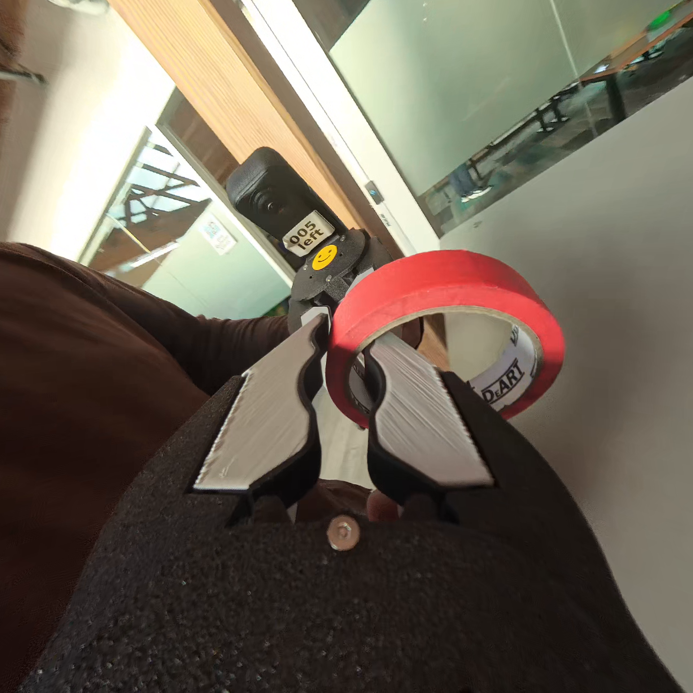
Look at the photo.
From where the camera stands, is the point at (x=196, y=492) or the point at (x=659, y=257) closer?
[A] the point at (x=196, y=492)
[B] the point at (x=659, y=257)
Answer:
[A]
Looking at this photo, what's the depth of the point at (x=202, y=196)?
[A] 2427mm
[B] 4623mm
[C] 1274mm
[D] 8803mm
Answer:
[A]
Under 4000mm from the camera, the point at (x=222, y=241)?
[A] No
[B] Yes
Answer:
[B]
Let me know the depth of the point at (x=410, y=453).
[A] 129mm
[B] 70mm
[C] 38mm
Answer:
[B]
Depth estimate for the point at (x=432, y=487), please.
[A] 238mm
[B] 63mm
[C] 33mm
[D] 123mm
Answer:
[B]
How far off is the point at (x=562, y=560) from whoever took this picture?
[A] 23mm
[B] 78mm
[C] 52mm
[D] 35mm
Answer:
[C]
